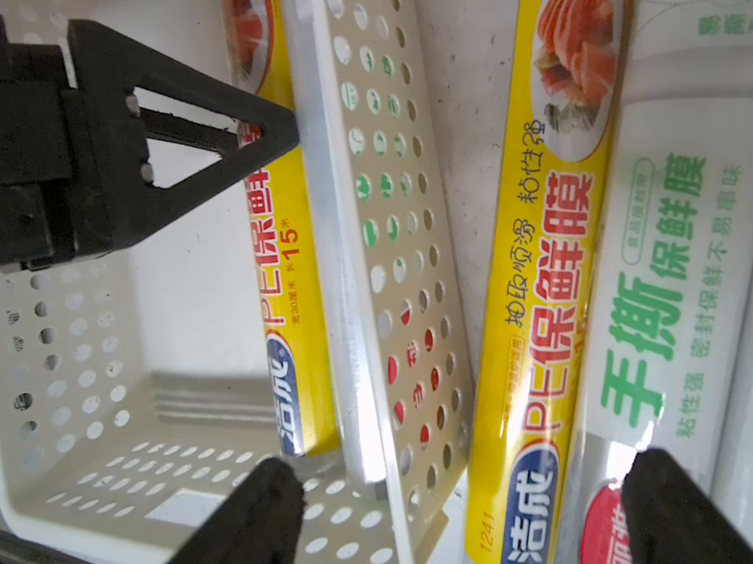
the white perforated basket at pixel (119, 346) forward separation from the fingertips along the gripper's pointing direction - 0.180 meters
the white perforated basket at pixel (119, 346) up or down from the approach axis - down
